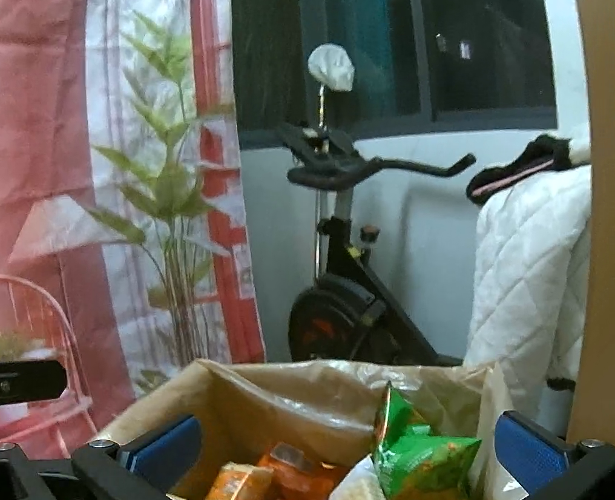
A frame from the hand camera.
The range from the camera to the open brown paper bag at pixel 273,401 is 0.423 metres.
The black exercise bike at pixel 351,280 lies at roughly 1.327 metres from the camera.
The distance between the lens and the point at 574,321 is 0.655 metres.
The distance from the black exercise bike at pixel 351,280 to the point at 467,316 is 0.384 metres.
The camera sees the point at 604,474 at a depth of 0.063 metres.
